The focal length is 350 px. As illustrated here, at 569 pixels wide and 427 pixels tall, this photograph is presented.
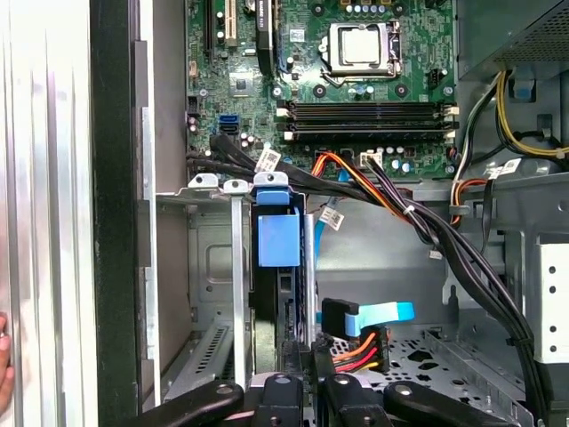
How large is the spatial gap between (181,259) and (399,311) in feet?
0.616

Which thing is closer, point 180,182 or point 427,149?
point 180,182

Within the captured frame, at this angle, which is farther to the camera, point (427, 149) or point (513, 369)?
point (427, 149)

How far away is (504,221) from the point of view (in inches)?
10.07

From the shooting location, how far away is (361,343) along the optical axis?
0.185 meters

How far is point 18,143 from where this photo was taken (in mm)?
332

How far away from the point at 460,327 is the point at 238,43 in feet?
1.085

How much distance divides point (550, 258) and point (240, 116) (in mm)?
250

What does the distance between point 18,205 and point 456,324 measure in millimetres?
435

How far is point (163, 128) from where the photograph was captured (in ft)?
0.811

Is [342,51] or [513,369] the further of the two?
[342,51]

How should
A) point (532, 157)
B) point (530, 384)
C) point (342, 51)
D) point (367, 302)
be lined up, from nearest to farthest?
point (530, 384)
point (532, 157)
point (342, 51)
point (367, 302)

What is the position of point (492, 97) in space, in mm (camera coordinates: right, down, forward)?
(187, -108, 313)

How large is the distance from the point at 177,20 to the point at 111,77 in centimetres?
16.8

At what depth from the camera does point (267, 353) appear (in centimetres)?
18.4

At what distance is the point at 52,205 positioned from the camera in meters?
0.333

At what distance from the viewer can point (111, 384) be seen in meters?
0.161

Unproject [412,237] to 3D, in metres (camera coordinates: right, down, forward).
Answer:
(0.123, 0.019, 0.339)

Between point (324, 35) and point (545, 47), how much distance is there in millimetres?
176

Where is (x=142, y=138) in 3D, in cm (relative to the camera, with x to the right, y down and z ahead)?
(-6.8, -3.8, 16.7)

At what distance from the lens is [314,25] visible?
1.046 ft

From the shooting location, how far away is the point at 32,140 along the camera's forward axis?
33.2 cm

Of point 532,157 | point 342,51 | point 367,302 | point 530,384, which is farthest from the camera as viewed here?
point 367,302
